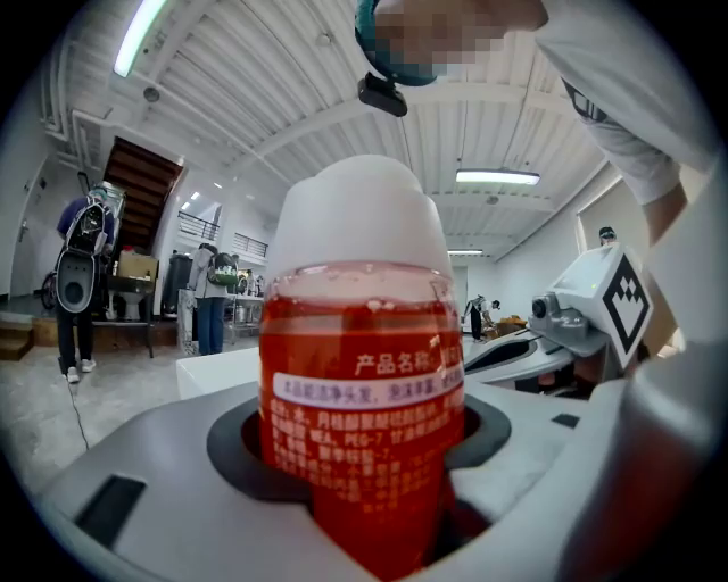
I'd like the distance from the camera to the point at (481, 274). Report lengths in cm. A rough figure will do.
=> 466
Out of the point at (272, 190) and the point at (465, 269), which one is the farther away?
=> point at (465, 269)
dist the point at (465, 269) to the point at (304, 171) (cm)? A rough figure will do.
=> 503
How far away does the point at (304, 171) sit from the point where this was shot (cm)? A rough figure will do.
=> 249
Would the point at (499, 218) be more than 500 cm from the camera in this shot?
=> no
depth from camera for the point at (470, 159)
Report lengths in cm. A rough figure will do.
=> 185
